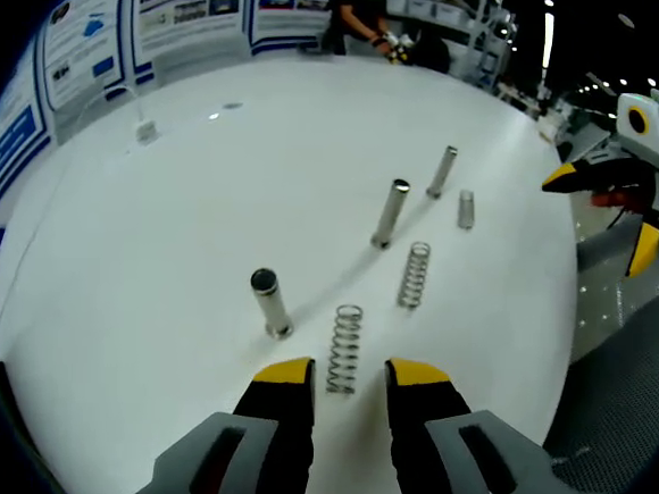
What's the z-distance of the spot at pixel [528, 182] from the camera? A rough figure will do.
around 31 centimeters
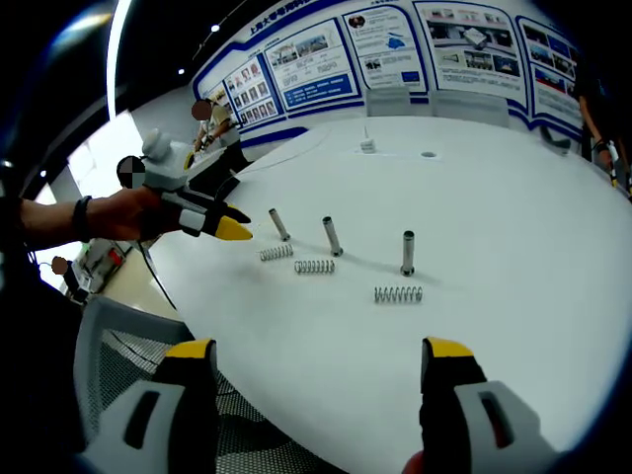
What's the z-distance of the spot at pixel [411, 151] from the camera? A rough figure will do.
around 49 centimeters
